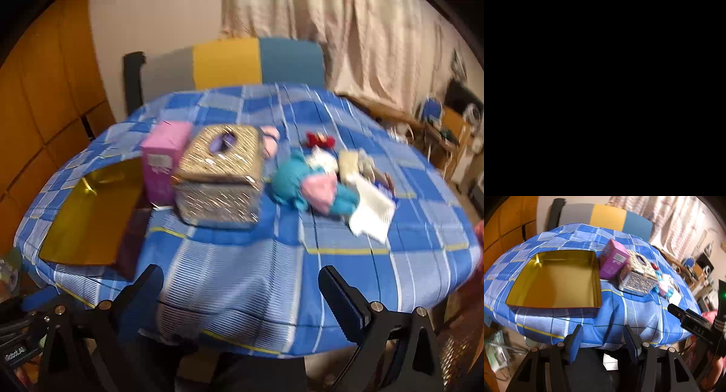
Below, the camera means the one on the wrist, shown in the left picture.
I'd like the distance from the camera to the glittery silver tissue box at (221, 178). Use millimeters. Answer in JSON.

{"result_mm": 221}

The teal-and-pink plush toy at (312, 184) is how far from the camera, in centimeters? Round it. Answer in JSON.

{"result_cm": 28}

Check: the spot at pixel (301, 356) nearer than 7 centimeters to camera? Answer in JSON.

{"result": false}

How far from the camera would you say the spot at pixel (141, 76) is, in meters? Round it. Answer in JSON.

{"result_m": 0.83}

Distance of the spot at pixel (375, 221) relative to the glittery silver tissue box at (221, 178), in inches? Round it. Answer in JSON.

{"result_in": 11}

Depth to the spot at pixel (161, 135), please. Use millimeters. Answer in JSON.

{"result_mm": 254}

